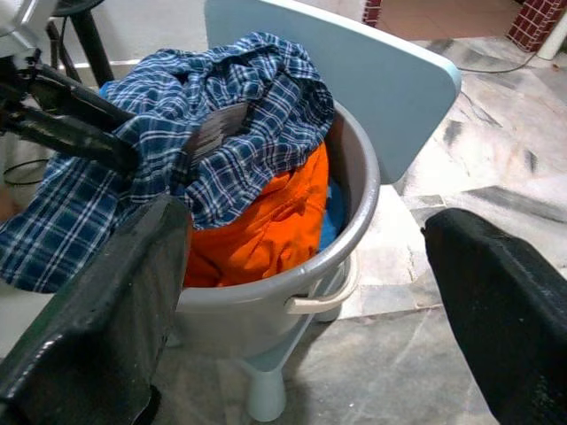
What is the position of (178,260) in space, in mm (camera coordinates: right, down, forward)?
(-26, 13, 89)

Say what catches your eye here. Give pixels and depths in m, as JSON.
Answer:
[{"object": "grey label", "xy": [214, 130], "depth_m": 0.318}, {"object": "grey plastic laundry basin", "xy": [350, 190], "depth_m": 0.428}, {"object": "orange garment", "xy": [267, 229], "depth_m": 0.344}]

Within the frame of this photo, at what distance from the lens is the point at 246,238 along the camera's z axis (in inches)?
12.99

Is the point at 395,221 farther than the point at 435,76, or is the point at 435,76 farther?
the point at 395,221

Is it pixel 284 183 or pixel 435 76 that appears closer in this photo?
pixel 284 183

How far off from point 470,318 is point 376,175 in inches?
12.18

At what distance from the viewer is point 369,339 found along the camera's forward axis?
2.911 ft

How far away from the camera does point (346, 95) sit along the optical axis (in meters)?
0.494

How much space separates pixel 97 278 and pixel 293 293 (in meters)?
0.242

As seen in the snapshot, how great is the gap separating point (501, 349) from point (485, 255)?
0.019 m

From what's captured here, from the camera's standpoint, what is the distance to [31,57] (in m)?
0.230

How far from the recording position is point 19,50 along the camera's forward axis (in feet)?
0.727

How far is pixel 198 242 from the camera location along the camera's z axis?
31.8cm

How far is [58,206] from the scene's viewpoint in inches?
11.19

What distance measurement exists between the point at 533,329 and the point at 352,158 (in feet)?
1.240

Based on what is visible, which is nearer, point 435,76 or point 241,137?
point 241,137

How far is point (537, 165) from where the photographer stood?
50.18 inches

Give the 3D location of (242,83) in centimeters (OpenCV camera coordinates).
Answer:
(-3.7, -12.2, 34.3)
